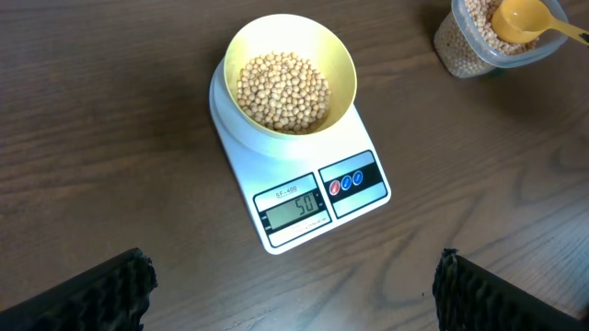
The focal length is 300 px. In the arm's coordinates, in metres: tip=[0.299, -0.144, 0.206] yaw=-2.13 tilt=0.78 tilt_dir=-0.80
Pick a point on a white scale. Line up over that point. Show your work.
White scale: pixel (314, 183)
Where the gripper would land: (245, 261)
Error right in the picture ≈ 0.064 m
Error up in the picture ≈ 0.078 m
Picture right, in the arm's axes = (cos(yaw), sin(yaw)) = (cos(-2.13), sin(-2.13)) = (-0.531, -0.848)
Picture up, in the arm's axes = (-sin(yaw), cos(yaw)) = (0.848, -0.531)
Move = error right · picture right + error up · picture up = 0.064 · (-0.531, -0.848) + 0.078 · (0.848, -0.531) = (0.032, -0.096) m
New position = tip + move = (0.299, -0.144) + (0.032, -0.096) = (0.331, -0.240) m
Length of the move = √(0.032² + (-0.096)²) = 0.101 m
Already lined up (within 0.02 m)? 0.101 ≥ 0.02, so no
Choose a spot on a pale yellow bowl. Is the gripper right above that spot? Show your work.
Pale yellow bowl: pixel (282, 32)
Where the gripper would land: (245, 261)
Error right in the picture ≈ 0.017 m
Error up in the picture ≈ 0.211 m
Picture right, in the arm's axes = (cos(yaw), sin(yaw)) = (cos(-2.13), sin(-2.13)) = (-0.531, -0.848)
Picture up, in the arm's axes = (-sin(yaw), cos(yaw)) = (0.848, -0.531)
Move = error right · picture right + error up · picture up = 0.017 · (-0.531, -0.848) + 0.211 · (0.848, -0.531) = (0.170, -0.126) m
New position = tip + move = (0.299, -0.144) + (0.170, -0.126) = (0.469, -0.270) m
Length of the move = √(0.170² + (-0.126)²) = 0.212 m
Lined up (within 0.02 m)? 0.212 ≥ 0.02, so no
